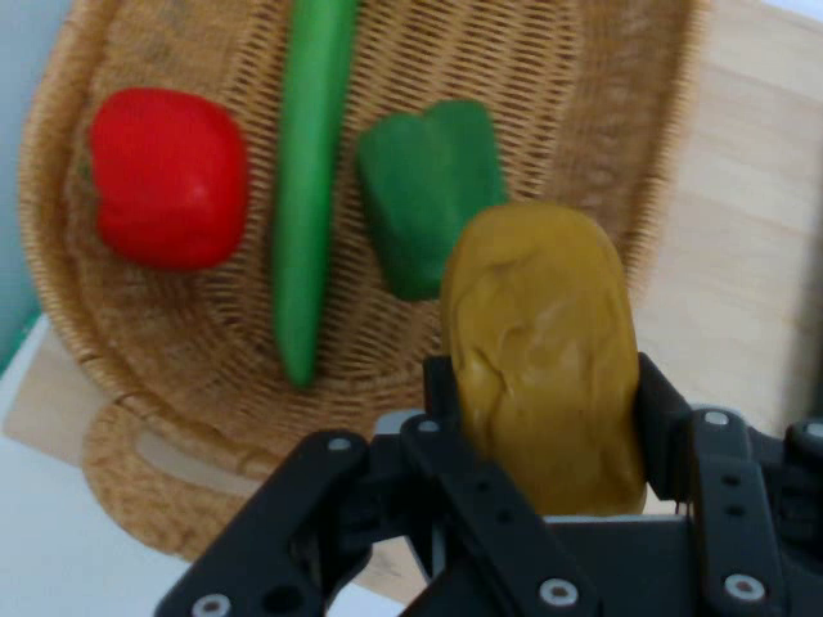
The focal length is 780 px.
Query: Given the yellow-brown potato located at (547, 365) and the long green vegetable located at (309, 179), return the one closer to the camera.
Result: The yellow-brown potato is nearer.
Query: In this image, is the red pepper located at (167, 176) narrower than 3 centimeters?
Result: No
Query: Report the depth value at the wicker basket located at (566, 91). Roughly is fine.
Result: It's roughly 40 centimeters from the lens.
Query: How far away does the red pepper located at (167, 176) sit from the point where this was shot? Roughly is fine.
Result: 33 centimeters from the camera.
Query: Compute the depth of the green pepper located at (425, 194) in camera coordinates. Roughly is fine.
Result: About 32 centimeters.
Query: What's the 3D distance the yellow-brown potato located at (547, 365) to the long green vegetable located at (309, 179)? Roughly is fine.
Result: I get 22 centimeters.
